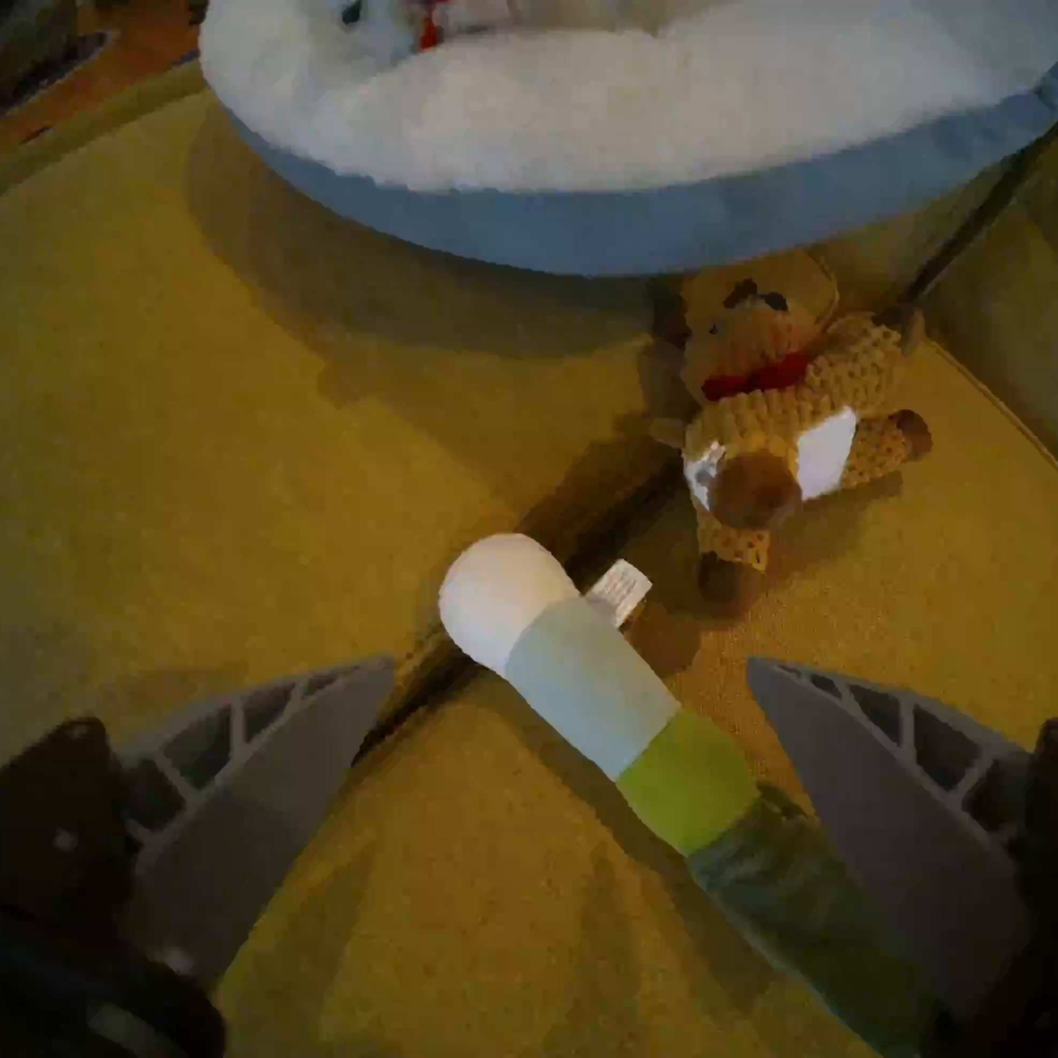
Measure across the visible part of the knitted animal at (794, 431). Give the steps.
Actual size ≈ 10.4 cm
Opposite edges: (710, 328), (841, 488)
Size in the image = sqrt((841 - 710)^2 + (488 - 328)^2) = 207 px
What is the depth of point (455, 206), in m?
0.190
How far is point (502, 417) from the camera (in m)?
0.261
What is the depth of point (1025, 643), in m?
0.254
